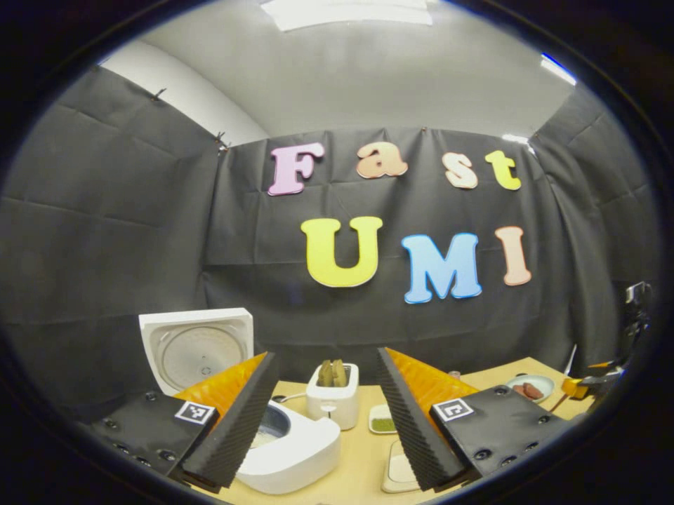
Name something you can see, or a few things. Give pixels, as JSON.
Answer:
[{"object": "white rice cooker", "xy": [298, 456]}]

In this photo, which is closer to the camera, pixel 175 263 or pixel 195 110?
pixel 175 263

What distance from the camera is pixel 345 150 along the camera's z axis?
112.5 centimetres

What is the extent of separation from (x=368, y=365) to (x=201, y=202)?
1.212 metres

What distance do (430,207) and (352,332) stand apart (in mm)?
734

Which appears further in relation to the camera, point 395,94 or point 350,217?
point 395,94

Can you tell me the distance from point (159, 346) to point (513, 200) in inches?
58.06

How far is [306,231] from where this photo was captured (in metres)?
1.019

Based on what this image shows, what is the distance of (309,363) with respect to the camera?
88.0 centimetres

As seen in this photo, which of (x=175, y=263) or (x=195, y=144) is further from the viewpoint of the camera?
(x=195, y=144)

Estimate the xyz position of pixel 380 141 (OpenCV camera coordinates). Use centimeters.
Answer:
(25.2, -71.2, 110.4)

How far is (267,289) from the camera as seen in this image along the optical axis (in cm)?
97.6

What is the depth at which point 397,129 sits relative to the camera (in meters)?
1.106

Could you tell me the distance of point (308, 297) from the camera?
95.4cm

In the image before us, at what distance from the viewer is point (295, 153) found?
1.143 meters

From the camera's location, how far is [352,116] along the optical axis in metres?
2.301

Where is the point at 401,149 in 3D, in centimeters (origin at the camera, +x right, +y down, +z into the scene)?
(35.4, -63.7, 106.9)

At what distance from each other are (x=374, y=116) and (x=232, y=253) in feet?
8.124
